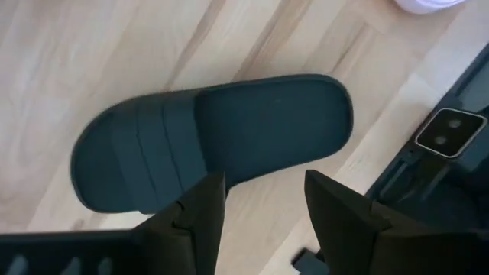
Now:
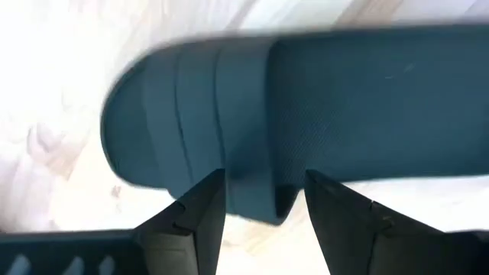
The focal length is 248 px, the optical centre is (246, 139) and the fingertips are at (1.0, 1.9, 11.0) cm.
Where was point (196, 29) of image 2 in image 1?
[141, 89]
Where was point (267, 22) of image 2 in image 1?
[190, 81]
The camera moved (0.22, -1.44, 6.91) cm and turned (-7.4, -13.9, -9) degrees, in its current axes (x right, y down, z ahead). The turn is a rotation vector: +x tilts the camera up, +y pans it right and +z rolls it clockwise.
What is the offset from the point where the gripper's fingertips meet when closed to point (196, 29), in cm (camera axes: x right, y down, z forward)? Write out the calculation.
In image 1: (141, 89)
Lens distortion: small
Without the rotation = (141, 89) rotated by (7.4, 13.9, 9) degrees = (215, 48)
Shift in x = 215 - 196 = 19 px
Pixels from centre = 215 - 246 = -31 px
Depth = (focal length * move right - pixels from centre * move ahead) / shift = (248 * 0.22 - (-31) * 6.91) / 19 = (54.56 - (-214.21)) / 19 = 268.77 / 19 = 14.1 cm
Right of the camera = (x - centre x) * depth / focal length = (196 - 246) * 14.1 / 248 = -2.8 cm
Down from the camera = (y - centre y) * depth / focal length = (29 - 139) * 14.1 / 248 = -6.3 cm
Offset = (right, down, depth) - fingertips = (-2.8, -6.3, 14.1) - (1.0, 1.9, 11.0) = (-3.8, -8.2, 3.1) cm
Between the fingers? no
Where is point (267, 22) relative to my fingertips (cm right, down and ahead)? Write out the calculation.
In image 1: (190, 81)
Lens distortion: small
Without the rotation = (190, 81) rotated by (7.4, 13.9, 9) degrees = (262, 44)
Shift in y = 44 - 22 = 22 px
Pixels from centre = 44 - 139 = -95 px
Depth = (focal length * move down - pixels from centre * move ahead) / shift = (248 * (-1.44) - (-95) * 6.91) / 22 = (-357.12 - (-656.45)) / 22 = 299.33 / 22 = 13.6 cm
Right of the camera = (x - centre x) * depth / focal length = (267 - 246) * 13.6 / 248 = 1.2 cm
Down from the camera = (y - centre y) * depth / focal length = (22 - 139) * 13.6 / 248 = -6.4 cm
Offset = (right, down, depth) - fingertips = (1.2, -6.4, 13.6) - (1.0, 1.9, 11.0) = (0.2, -8.3, 2.6) cm
Between the fingers? no
